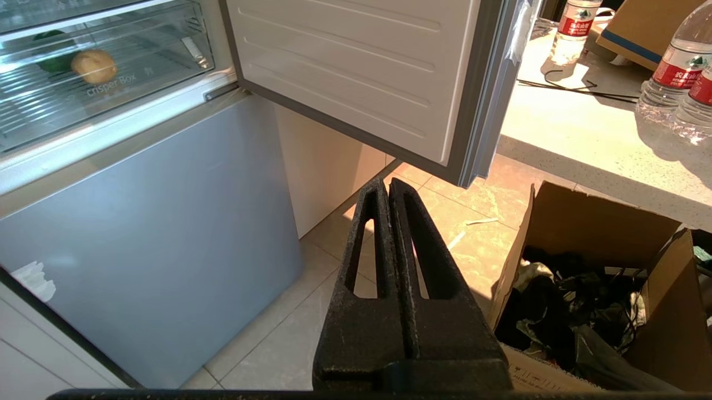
Is the point at <67, 252> farther from the camera than the point at <347, 36>, or is it the other way around? -> The point at <67, 252>.
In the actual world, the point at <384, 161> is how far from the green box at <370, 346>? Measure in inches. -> There isn't a green box in this view.
The point at <574, 303> is it farther from camera than the point at <273, 176>? -> yes
